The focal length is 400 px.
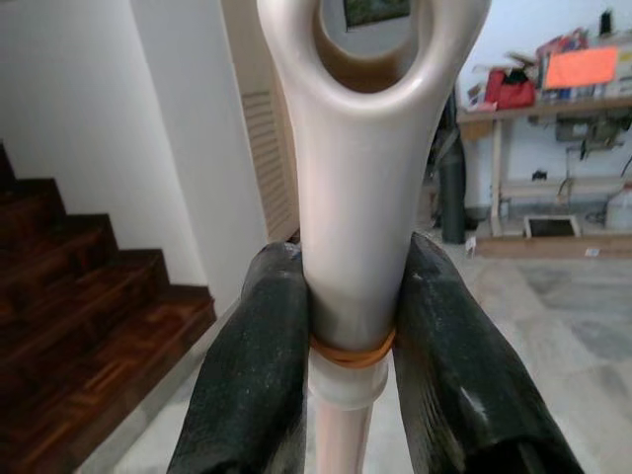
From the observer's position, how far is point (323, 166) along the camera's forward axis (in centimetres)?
6.4

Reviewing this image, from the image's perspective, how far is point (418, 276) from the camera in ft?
0.252

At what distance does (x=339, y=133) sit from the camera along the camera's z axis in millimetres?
60

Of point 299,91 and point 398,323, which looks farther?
point 398,323

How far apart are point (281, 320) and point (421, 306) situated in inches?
0.96

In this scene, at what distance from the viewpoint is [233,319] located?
0.068 m

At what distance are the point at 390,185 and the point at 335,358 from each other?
41mm

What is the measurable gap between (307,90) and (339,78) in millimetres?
11

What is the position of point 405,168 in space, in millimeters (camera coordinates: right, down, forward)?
(14, -11, 64)

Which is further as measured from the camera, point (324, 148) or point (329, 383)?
point (329, 383)

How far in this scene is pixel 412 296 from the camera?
0.244 ft

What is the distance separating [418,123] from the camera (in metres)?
0.061

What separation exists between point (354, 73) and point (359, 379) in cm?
6.4

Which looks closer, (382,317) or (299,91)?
(299,91)

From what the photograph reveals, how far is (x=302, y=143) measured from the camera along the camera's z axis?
0.065m

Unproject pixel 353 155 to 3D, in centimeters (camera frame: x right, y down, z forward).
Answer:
(0.5, -1.2, 6.1)

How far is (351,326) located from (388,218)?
0.025 meters

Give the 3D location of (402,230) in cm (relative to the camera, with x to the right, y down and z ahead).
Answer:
(1.5, -0.1, 7.1)

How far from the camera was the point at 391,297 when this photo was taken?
0.079 metres

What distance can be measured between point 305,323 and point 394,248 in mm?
21

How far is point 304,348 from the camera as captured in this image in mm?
65
